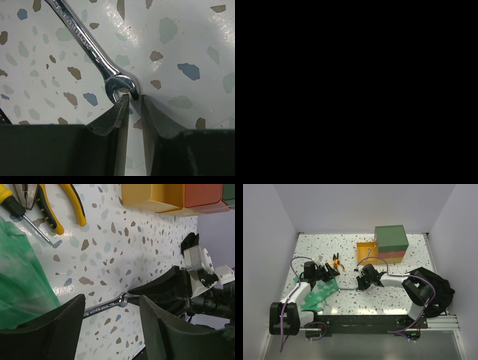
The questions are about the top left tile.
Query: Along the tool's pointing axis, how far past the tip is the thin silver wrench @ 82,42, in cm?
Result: 4.8 centimetres along the approach axis.
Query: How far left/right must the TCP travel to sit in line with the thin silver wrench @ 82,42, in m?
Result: For the thin silver wrench @ 82,42: 0.051 metres to the left.
